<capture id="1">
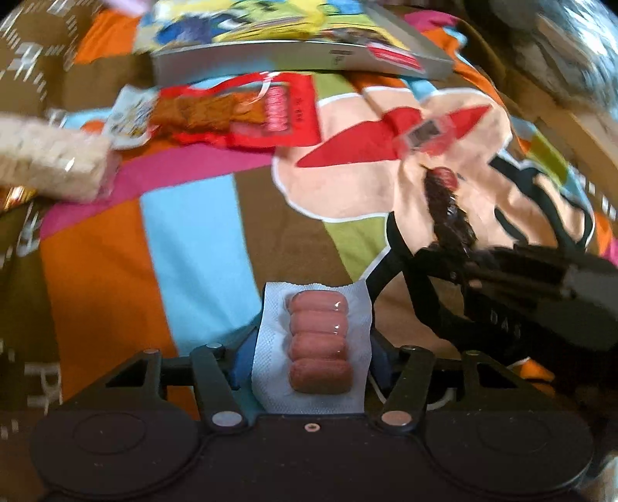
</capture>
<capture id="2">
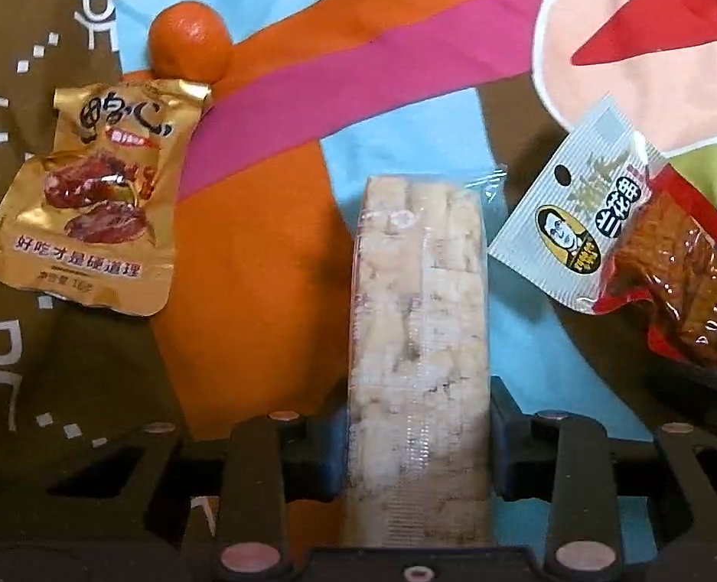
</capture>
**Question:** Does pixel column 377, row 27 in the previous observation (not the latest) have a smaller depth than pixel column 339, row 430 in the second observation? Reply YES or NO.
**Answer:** NO

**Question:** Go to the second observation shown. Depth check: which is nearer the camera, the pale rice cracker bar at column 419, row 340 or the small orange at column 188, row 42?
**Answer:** pale rice cracker bar

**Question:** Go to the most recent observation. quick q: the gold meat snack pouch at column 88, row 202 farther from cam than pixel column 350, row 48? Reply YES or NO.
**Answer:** NO

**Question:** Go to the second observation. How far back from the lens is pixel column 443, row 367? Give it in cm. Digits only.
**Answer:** 13.0

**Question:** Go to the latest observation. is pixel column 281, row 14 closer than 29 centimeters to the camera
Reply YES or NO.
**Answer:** YES

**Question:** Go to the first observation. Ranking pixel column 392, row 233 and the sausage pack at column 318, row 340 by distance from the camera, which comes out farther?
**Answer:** pixel column 392, row 233

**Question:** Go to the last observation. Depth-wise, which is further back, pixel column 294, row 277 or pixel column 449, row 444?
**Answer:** pixel column 294, row 277

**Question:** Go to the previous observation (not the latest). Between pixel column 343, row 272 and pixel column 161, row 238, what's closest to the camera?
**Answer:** pixel column 161, row 238

